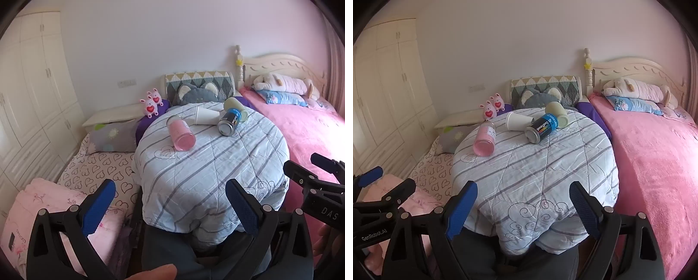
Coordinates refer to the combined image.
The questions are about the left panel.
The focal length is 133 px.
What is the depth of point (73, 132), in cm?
162.7
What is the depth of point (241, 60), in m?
1.04
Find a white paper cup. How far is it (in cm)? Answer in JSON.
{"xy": [205, 116], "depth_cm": 48.0}
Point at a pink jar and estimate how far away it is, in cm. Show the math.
Position in the image: (182, 135)
Opposite edges: (171, 139), (189, 127)
Size in pixels = √((189 - 171)² + (139 - 127)²) = 22 px
True size ≈ 6.3 cm
Distance = focal length · true size / size in pixels = 133 · 6.3 / 22 = 38.1 cm
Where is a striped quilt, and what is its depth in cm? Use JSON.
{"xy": [205, 172], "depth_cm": 32.7}
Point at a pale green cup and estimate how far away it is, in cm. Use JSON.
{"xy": [235, 105], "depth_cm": 48.5}
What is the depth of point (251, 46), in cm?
96.4
